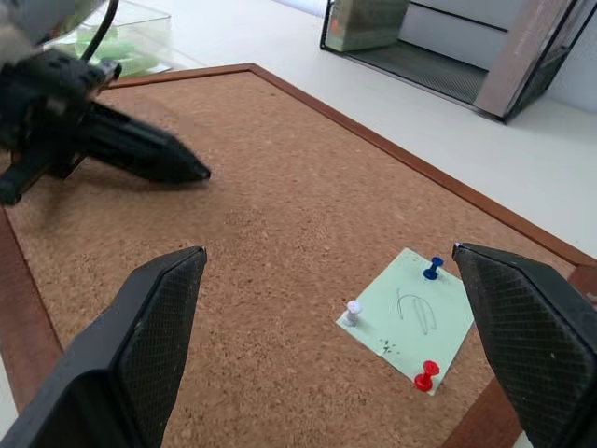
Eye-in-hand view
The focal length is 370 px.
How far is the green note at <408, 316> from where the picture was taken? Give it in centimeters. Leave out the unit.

17.4

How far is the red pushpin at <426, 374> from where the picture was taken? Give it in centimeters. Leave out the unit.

14.6

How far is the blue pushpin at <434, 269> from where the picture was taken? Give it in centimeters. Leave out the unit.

19.5

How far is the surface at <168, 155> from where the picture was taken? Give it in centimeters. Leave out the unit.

21.7

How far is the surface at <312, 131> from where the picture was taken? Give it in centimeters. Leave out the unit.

31.3

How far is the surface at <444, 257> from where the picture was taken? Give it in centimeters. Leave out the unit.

21.3

